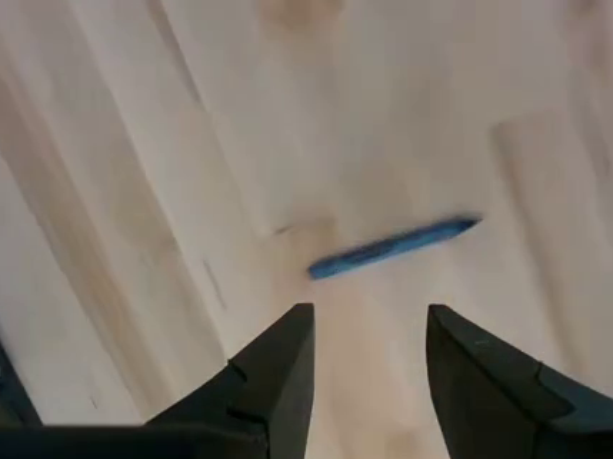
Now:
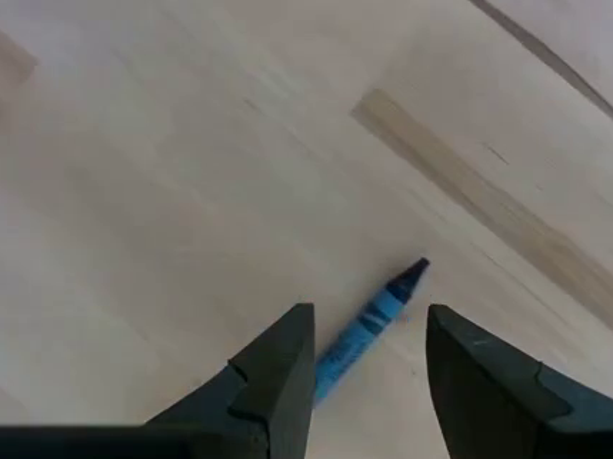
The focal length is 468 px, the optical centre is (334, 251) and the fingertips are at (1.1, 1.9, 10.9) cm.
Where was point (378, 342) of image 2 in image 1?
[428, 246]
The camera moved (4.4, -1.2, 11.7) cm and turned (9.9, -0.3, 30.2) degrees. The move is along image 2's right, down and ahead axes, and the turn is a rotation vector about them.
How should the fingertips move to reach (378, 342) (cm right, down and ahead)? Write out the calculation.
In image 1: (428, 246)
Lens distortion: small
With the camera's turn undone = (428, 246) rotated by (-9.9, 0.3, -30.2) degrees = (436, 276)
Shift in y = 276 - 342 = -66 px
Pixels from centre = 276 - 251 = 25 px
Depth = (focal length × move down - pixels from centre × move ahead) / shift = (468 × (-1.2) - 25 × 11.7) / (-66) = (-561.6 - 292.5) / (-66) = -854.1 / (-66) = 12.9 cm
Right of the camera = (x - centre x) × depth / focal length = (378 - 334) × 12.9 / 468 = 1.2 cm
Down from the camera = (y - centre y) × depth / focal length = (342 - 251) × 12.9 / 468 = 2.5 cm
Offset = (right, down, depth) - fingertips = (1.2, 2.5, 12.9) - (1.1, 1.9, 10.9) = (0.1, 0.6, 2.0) cm
Between the fingers? no
